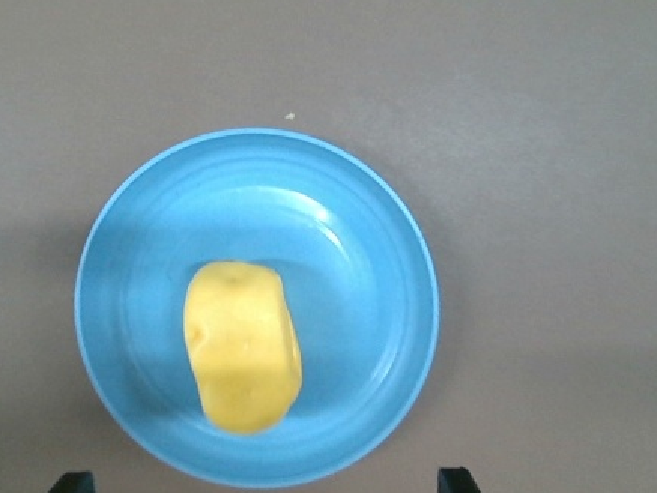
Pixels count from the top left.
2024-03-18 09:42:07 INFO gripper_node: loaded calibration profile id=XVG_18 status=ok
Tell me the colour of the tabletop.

The tabletop is grey.

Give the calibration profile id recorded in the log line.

XVG_18

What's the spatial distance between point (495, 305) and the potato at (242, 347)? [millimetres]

146 millimeters.

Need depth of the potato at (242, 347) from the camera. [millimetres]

284 millimeters.

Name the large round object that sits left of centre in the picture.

A plate

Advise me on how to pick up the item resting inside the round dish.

Grip it gently across its narrower sides

